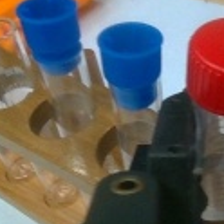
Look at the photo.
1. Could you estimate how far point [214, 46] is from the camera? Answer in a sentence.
From where the picture was taken, point [214, 46] is about 0.063 m away.
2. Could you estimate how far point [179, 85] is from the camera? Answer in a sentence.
From where the picture was taken, point [179, 85] is about 0.262 m away.
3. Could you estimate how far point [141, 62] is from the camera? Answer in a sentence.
From where the picture was taken, point [141, 62] is about 0.095 m away.
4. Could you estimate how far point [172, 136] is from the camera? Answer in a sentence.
From where the picture was taken, point [172, 136] is about 0.075 m away.
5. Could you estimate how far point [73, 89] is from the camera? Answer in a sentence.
From where the picture was taken, point [73, 89] is about 0.127 m away.
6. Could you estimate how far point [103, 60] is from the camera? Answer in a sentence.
From where the picture was taken, point [103, 60] is about 0.100 m away.
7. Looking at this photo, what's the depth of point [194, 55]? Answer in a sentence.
From the viewpoint of this photo, point [194, 55] is 0.063 m away.
